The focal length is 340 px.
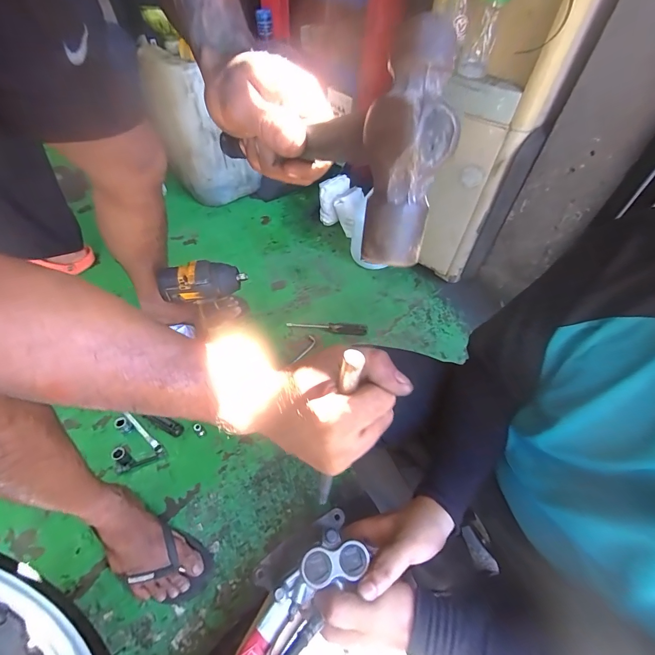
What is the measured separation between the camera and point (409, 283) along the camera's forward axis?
3.727 ft

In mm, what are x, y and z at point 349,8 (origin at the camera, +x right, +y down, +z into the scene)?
(84, -1223, 1324)

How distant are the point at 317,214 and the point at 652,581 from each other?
130.0 cm

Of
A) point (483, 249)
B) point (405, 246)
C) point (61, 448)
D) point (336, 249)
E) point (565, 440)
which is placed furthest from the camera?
point (336, 249)

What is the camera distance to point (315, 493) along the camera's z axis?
2.451 ft

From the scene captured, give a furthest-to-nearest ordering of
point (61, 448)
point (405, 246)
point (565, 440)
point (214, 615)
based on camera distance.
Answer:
point (214, 615) → point (61, 448) → point (565, 440) → point (405, 246)

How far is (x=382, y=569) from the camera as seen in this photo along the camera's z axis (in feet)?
1.062

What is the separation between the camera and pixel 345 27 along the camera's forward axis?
1356 millimetres

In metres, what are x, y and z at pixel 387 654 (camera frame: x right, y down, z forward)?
(0.090, 0.487, 0.513)

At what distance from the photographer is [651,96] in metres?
0.610

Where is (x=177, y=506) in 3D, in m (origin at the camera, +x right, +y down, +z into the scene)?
(-0.299, 0.357, 0.686)

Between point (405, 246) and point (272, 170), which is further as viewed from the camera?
point (272, 170)

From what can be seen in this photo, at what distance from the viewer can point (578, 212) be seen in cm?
82.2

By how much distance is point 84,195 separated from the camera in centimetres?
137.9

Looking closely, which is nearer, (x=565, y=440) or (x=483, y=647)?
(x=483, y=647)

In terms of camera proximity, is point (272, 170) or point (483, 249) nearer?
point (272, 170)

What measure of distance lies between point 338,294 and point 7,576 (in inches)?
35.33

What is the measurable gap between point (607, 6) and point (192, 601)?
1.331 m

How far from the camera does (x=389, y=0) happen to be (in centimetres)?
98.3

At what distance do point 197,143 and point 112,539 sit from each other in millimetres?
1109

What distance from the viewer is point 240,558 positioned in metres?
0.670

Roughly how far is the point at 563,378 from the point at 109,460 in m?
0.855

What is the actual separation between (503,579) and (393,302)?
709 mm
